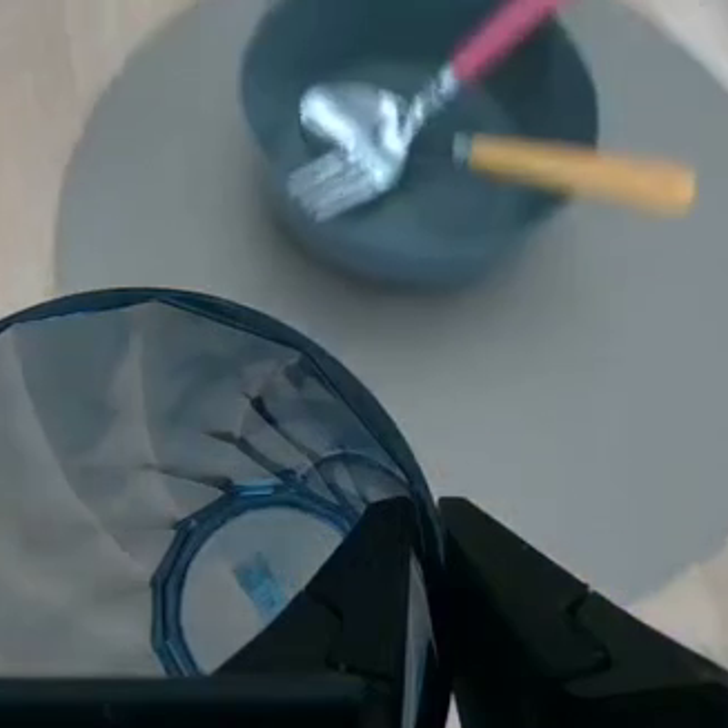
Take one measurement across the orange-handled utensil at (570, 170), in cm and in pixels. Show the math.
Real size ≈ 10.0 cm
Endpoints: (467, 152), (695, 193)
Size in the image = √((695 − 467)² + (193 − 152)²) = 232 px
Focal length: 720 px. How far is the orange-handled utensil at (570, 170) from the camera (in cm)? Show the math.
Distance from the camera = focal length × real size / size in the image = 720 × 10.0 / 232 = 31.0 cm
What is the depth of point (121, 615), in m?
0.135
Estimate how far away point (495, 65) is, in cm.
35.0
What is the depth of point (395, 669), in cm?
6.0
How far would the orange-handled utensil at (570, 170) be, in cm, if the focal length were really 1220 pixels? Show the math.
Distance from the camera = focal length × real size / size in the image = 1220 × 10.0 / 232 = 52.6 cm
